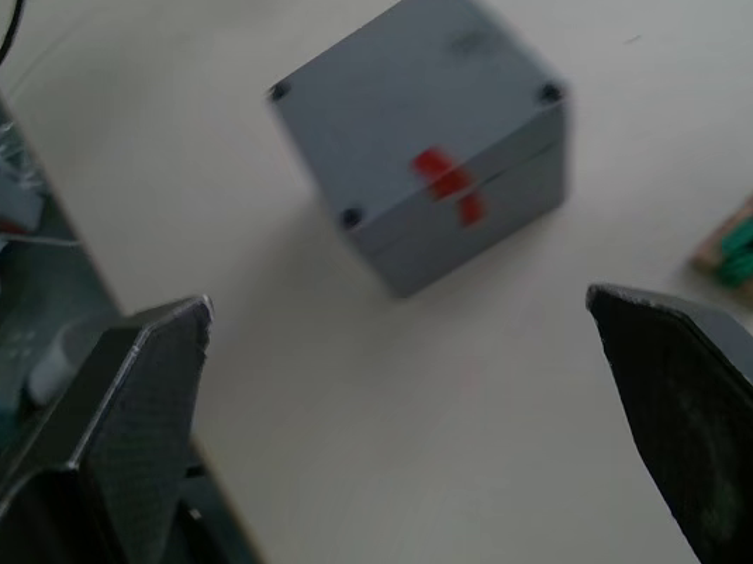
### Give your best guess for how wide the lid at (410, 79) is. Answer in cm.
My estimate is 7.4 cm.

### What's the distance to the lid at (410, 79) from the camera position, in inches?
6.8 in or so.

